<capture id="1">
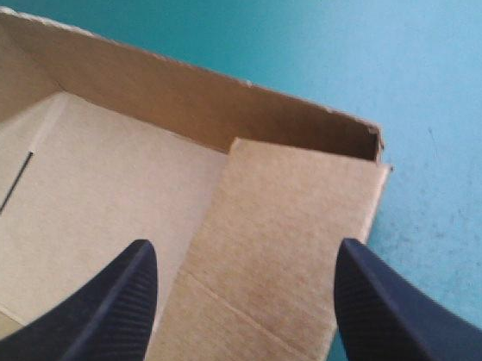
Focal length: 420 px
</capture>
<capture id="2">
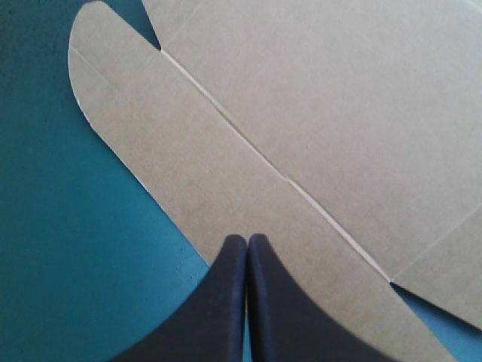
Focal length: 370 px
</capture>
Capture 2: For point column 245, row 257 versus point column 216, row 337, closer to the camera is point column 216, row 337.
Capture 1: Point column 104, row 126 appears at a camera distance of 36.0 cm.
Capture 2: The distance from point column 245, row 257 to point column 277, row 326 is 3.2 cm.
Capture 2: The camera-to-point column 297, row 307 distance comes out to 7.8 cm.
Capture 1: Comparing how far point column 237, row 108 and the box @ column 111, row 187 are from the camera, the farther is the box @ column 111, row 187.
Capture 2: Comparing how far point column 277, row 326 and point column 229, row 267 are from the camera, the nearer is point column 277, row 326.
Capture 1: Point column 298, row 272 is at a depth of 19.2 cm.
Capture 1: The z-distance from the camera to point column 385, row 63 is 31.6 cm.
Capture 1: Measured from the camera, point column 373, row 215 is 18.5 cm away.
